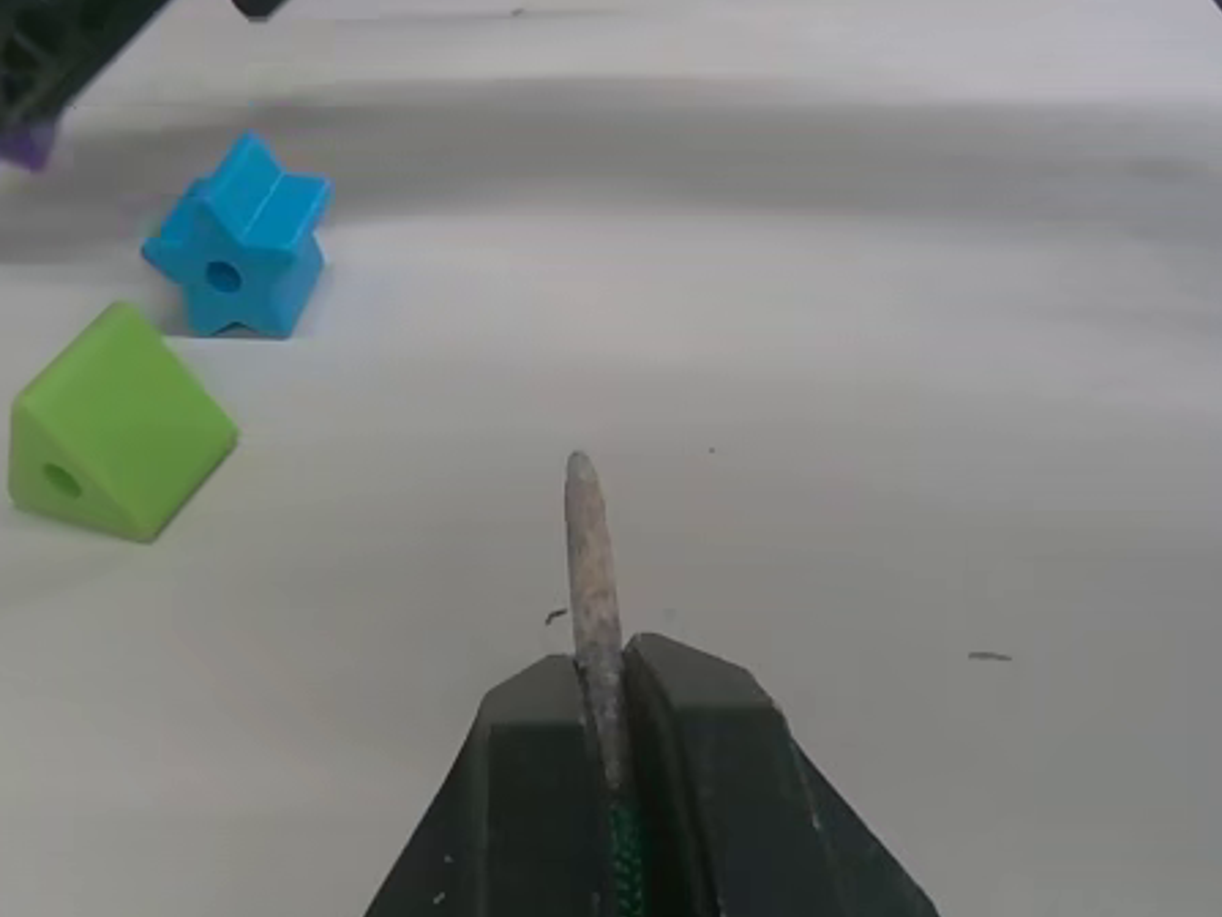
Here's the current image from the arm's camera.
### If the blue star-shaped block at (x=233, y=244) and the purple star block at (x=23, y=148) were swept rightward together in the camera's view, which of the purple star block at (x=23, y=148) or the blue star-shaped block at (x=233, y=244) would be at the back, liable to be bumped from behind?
the purple star block

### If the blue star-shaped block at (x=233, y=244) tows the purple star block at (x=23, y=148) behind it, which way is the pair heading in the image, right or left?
right

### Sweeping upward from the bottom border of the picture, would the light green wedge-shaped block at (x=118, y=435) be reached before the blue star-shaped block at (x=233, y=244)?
yes

